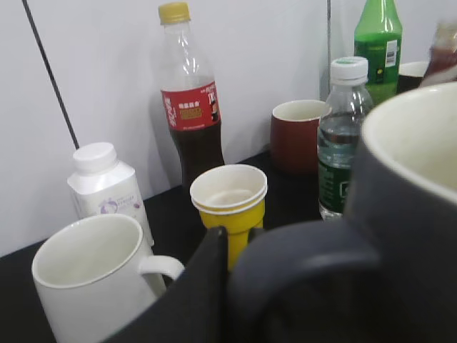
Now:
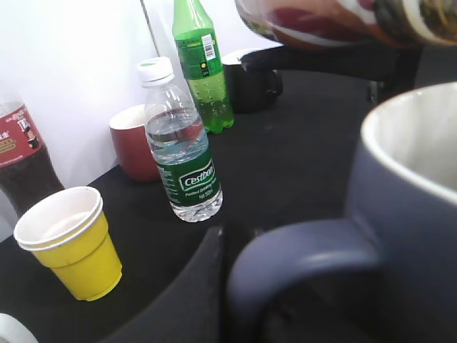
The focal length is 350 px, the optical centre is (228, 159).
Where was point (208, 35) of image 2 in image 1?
[395, 40]
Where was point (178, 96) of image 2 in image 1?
[363, 100]
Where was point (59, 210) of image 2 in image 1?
[224, 181]
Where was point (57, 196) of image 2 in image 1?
[227, 169]
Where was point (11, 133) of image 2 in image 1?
[201, 103]
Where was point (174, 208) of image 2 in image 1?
[322, 210]
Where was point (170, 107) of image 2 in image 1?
[353, 109]
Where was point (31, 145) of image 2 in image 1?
[212, 117]
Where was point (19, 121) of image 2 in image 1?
[209, 94]
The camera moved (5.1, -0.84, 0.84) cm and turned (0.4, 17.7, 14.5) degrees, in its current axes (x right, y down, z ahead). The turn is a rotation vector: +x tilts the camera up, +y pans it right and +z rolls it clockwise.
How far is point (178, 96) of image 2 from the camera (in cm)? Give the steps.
In image 1: (363, 100)
Lens distortion: small
Corrected for the turn = (363, 100) rotated by (-0.4, -17.7, -14.5) degrees = (233, 89)
Shift in x = 233 - 178 = 55 px
Pixels from centre = 233 - 228 = 5 px
Depth = (focal length * move right - pixels from centre * move ahead) / shift = (350 * 5.1 - 5 * 0.84) / 55 = (1785 - 4.2) / 55 = 1780.8 / 55 = 32.4 cm
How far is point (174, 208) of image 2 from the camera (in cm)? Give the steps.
In image 1: (322, 210)
Lens distortion: small
Corrected for the turn = (322, 210) rotated by (-0.4, -17.7, -14.5) degrees = (222, 200)
Shift in x = 222 - 174 = 48 px
Pixels from centre = 222 - 228 = -6 px
Depth = (focal length * move right - pixels from centre * move ahead) / shift = (350 * 5.1 - (-6) * 0.84) / 48 = (1785 - (-5.04)) / 48 = 1790.04 / 48 = 37.3 cm
